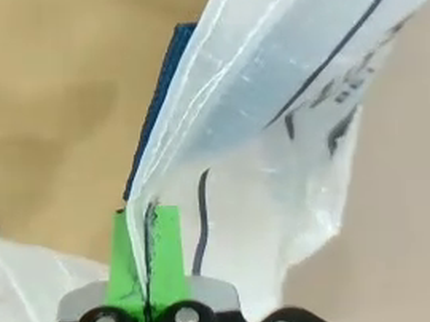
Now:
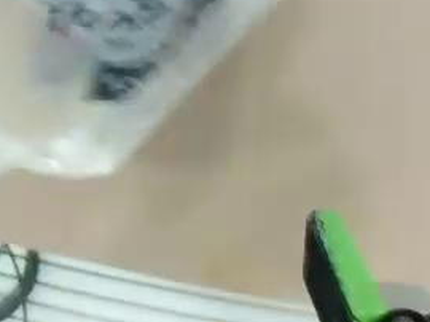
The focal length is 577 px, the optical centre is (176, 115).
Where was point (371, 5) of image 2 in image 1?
[421, 83]
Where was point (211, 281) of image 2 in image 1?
out of view
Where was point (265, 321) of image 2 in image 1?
out of view
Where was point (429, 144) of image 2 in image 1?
out of view
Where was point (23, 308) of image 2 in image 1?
out of view
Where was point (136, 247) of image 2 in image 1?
out of view
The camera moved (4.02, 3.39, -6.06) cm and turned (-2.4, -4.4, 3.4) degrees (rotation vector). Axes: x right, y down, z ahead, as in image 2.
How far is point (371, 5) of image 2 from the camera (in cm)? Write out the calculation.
Same point in image 1: (421, 83)
Lens distortion: too large to triangulate
Estimated depth ≈ 39.2 cm
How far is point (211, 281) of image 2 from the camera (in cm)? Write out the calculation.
Same point in image 1: out of view, so can't triangulate
Estimated depth ≈ 46.3 cm
